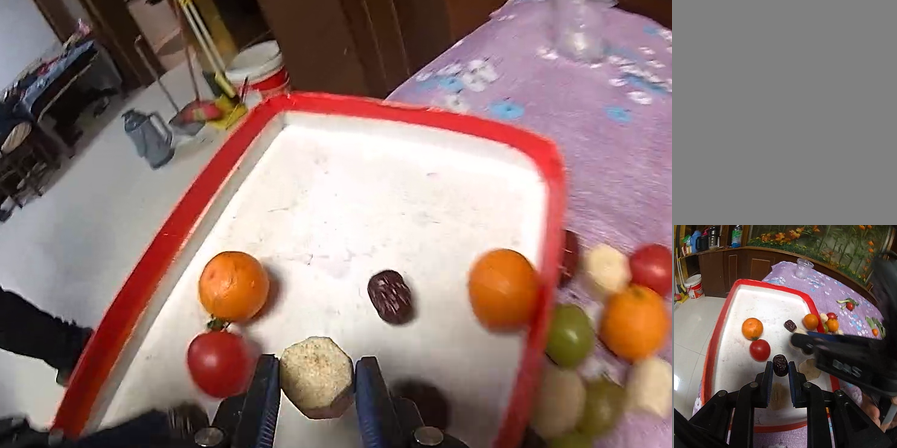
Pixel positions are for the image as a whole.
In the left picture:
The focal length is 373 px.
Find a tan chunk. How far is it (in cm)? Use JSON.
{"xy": [316, 380], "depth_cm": 11.6}
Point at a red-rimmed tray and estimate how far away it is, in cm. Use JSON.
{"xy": [556, 193], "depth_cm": 16.6}
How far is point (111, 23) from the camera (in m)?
2.39
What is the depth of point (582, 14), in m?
0.22
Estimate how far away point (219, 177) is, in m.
0.23
